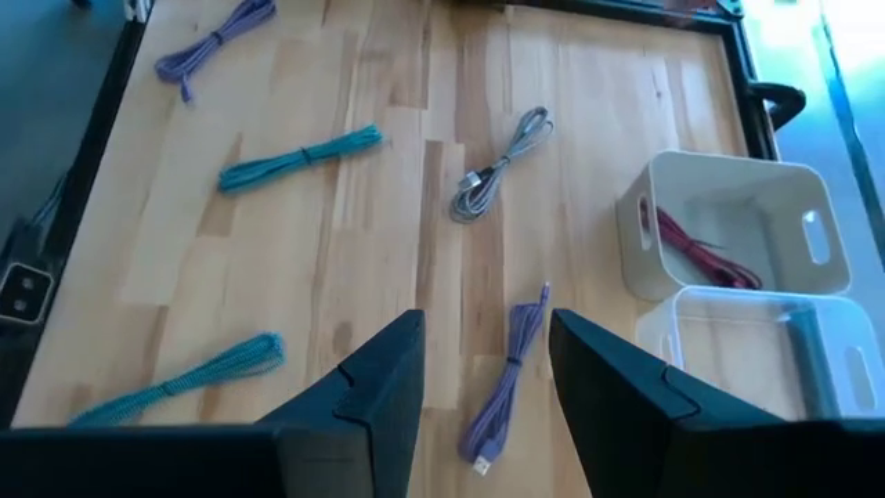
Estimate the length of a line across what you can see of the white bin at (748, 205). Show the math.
Actual span ≈ 21.2 cm
Edge pixels: (619, 227), (834, 219)
Span in the image = √((834 - 619)² + (227 - 219)²) = 215 px
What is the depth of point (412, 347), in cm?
8.4
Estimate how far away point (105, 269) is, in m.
0.404
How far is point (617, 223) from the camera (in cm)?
50.0
